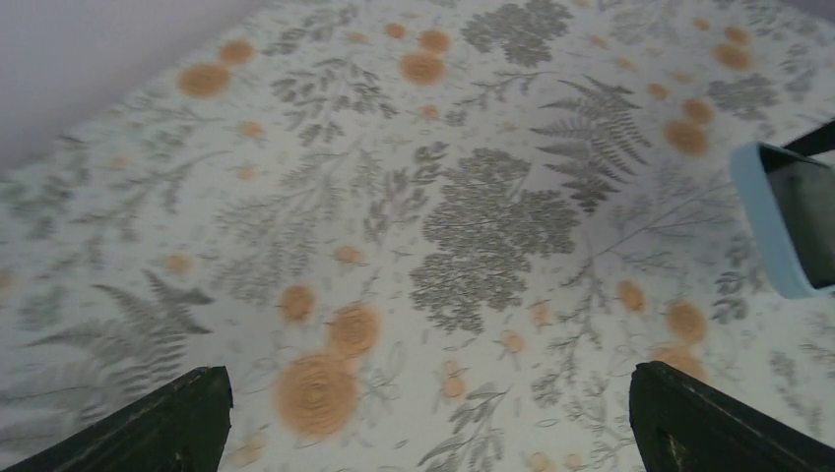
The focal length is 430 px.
Operator: How far forward along the approach axis does the pale blue case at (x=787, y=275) sit relative to the gripper's fingertips?
Robot: That'd be 4.1 inches.
Operator: The pale blue case - right of the hand or not? (yes/no)
Robot: yes
